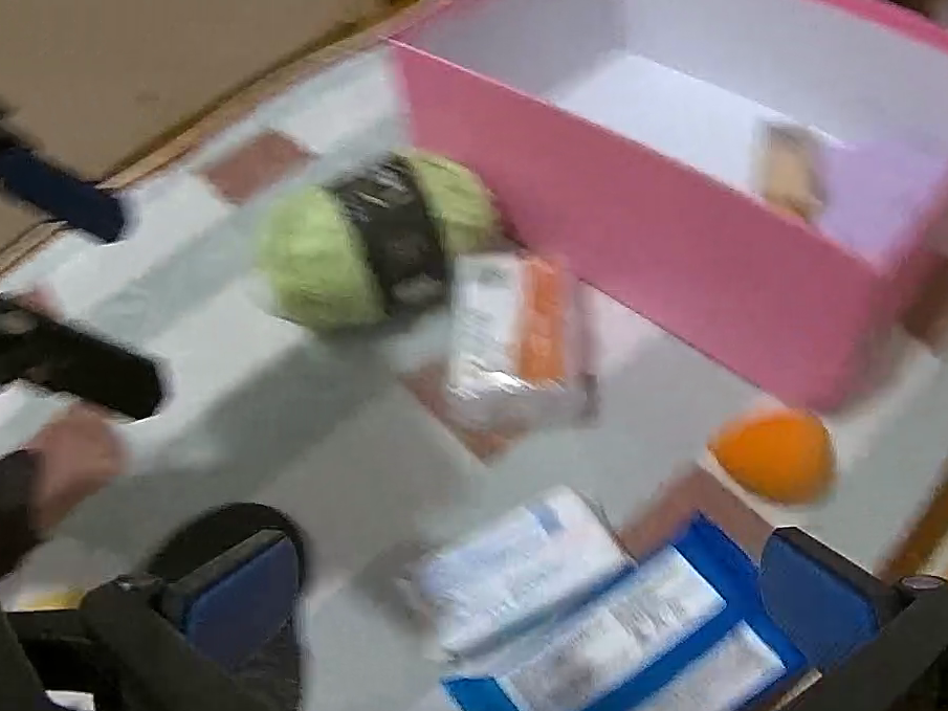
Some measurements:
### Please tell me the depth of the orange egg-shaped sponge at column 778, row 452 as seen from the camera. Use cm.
30.7 cm

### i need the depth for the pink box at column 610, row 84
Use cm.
52.1 cm

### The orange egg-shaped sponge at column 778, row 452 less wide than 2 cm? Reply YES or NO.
NO

